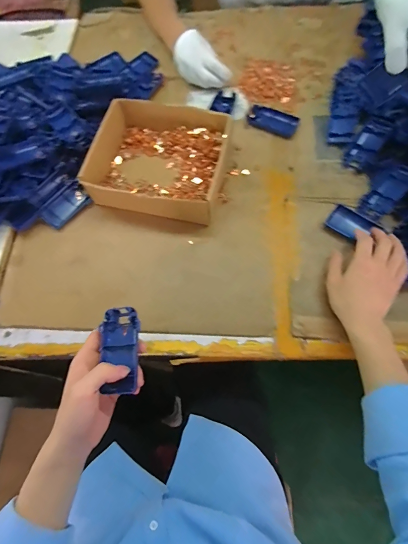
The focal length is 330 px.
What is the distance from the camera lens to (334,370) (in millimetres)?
1119

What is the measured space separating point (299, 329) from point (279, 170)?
11.00 inches

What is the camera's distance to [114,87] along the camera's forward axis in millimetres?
648

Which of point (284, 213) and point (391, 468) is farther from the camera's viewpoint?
point (284, 213)

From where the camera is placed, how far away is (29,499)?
0.339m

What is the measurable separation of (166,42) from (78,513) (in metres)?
0.900

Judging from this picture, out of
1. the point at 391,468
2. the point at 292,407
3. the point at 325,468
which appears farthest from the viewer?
the point at 292,407

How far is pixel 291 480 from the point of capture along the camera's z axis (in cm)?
103.0

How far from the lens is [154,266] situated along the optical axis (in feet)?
1.813

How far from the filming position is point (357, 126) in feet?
1.875

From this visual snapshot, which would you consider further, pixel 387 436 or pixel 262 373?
pixel 262 373

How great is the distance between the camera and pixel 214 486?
0.522 m

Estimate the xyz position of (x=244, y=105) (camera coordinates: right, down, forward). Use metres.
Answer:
(0.077, -0.316, 0.635)

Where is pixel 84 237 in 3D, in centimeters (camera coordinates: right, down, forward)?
(-20.3, -5.9, 56.4)

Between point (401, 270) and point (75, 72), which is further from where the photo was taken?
point (75, 72)

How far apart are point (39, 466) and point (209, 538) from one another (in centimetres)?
24.0

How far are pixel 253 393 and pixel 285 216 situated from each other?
867mm

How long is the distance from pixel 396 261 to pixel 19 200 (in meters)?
0.580

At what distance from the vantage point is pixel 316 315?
487 mm

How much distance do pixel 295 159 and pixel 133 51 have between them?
466 mm

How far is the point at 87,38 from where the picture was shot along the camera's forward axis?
76.0 centimetres

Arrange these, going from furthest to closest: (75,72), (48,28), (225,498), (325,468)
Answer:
(325,468)
(48,28)
(75,72)
(225,498)

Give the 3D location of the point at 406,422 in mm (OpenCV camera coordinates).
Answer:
(221, 164, 365)
